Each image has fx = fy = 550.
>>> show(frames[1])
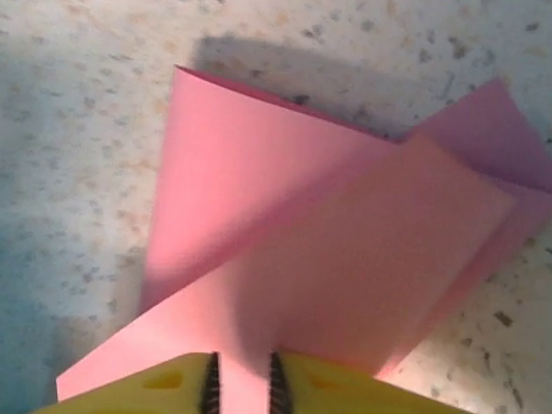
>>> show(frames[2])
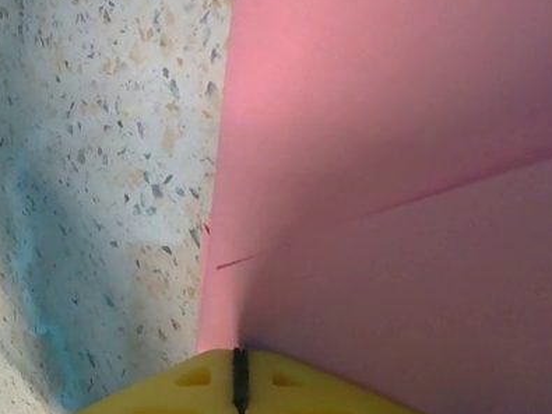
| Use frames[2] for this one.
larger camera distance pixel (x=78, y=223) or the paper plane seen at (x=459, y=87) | pixel (x=78, y=223) |
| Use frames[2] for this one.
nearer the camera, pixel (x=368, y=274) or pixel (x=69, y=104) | pixel (x=368, y=274) |
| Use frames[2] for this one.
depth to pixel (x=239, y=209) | 0.088m |
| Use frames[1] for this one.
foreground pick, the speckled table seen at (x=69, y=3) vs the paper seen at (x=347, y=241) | the paper |
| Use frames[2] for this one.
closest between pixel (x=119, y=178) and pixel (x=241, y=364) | pixel (x=241, y=364) |
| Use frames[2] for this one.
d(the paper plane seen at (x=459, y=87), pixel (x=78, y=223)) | 0.100m |
